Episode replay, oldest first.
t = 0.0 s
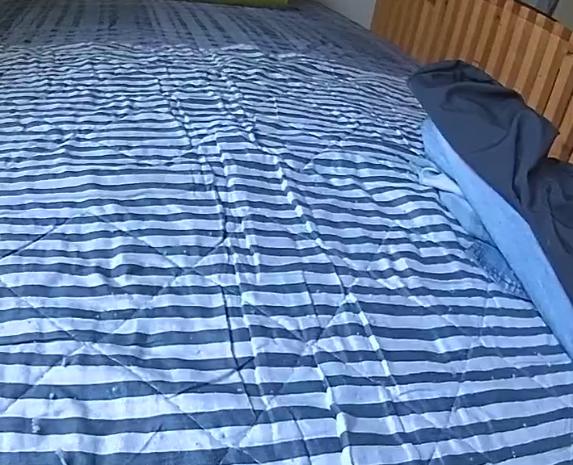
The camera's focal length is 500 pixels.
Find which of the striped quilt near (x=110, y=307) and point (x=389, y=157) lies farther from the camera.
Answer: point (x=389, y=157)
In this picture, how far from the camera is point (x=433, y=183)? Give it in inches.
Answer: 21.8
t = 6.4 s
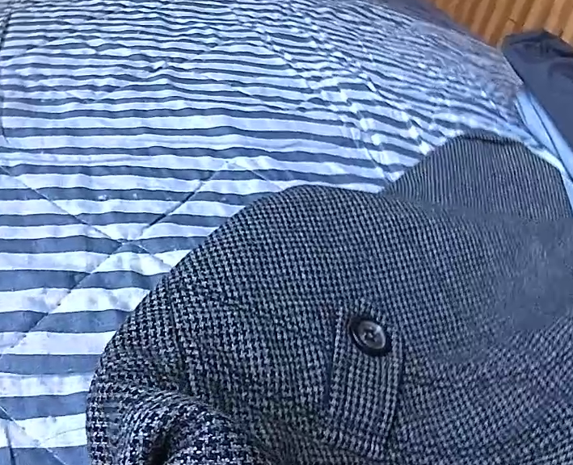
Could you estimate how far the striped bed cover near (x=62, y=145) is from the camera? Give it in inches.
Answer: 11.0
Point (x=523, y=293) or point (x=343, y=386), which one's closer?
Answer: point (x=343, y=386)
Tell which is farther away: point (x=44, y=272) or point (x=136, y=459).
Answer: point (x=44, y=272)
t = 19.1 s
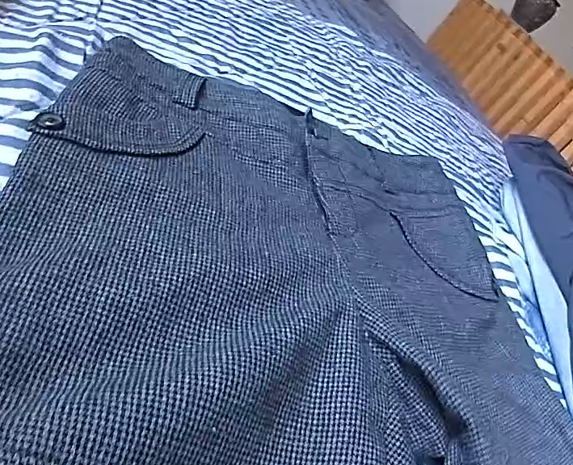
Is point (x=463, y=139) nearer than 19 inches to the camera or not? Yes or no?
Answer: no
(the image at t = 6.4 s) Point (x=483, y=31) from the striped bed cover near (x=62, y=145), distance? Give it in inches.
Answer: 47.4
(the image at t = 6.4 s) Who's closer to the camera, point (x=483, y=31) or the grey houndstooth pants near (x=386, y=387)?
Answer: grey houndstooth pants near (x=386, y=387)
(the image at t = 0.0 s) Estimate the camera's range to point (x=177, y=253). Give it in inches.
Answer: 14.5
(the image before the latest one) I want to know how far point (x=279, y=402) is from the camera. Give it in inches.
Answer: 6.5
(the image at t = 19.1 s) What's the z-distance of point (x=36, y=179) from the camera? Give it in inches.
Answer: 9.3
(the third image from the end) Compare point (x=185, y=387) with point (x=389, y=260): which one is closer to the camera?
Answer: point (x=185, y=387)
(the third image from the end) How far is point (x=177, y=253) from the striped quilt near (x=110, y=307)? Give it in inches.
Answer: 3.0
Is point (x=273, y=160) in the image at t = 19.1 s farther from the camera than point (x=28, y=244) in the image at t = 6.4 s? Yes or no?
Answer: yes
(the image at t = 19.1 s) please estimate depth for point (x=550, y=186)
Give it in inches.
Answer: 23.0
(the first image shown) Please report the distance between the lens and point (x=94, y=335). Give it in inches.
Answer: 11.2
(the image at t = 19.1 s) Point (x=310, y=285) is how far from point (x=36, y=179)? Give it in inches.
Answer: 6.6
